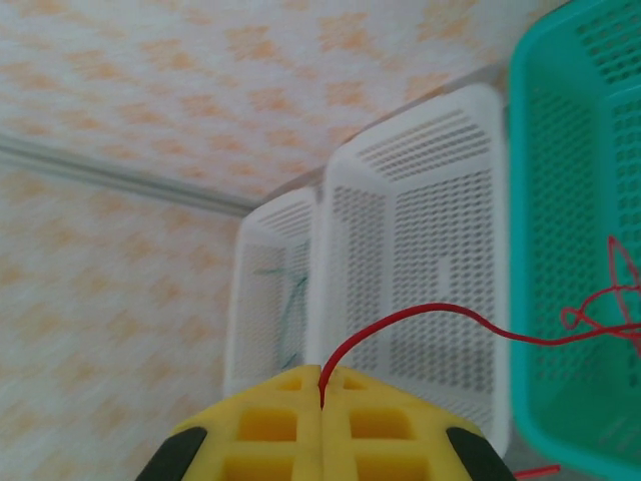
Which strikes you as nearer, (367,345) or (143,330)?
(367,345)

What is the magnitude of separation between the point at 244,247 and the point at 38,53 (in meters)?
0.43

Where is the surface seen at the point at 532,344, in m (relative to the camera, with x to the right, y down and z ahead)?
(0.161, 0.083, 0.301)

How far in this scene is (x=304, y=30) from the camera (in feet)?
1.22

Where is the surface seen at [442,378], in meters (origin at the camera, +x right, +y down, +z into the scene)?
(0.139, 0.167, 0.461)

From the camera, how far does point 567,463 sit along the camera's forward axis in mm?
262

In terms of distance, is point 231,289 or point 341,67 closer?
point 341,67

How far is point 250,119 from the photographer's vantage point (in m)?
0.53

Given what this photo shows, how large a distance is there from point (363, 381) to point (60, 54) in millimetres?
499

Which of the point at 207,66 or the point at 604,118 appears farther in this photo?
the point at 207,66

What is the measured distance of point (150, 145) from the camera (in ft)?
2.01

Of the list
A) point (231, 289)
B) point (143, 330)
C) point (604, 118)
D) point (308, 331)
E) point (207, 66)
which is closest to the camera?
point (604, 118)

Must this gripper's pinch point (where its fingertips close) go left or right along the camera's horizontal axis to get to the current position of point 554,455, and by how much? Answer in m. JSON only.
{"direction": "right", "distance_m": 0.159}

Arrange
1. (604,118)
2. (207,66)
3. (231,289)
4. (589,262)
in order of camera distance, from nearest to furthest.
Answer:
1. (589,262)
2. (604,118)
3. (207,66)
4. (231,289)

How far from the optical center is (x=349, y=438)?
0.200ft

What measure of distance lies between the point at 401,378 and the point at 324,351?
107 mm

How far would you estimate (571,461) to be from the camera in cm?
26.0

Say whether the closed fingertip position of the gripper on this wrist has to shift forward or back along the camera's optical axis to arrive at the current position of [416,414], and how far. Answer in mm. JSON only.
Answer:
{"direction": "back", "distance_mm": 25}

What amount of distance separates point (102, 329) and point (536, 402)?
646 millimetres

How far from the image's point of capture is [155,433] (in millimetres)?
673

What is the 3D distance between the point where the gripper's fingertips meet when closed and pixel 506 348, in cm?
26.4

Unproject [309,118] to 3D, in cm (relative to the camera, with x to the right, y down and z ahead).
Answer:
(-1.9, -15.7, 51.8)

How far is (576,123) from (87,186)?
72.2 centimetres

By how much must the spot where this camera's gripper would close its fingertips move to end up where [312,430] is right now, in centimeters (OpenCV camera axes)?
(-0.2, -0.4, -3.0)

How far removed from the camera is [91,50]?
16.08 inches

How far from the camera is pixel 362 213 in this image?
56.2cm

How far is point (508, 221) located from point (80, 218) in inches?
26.13
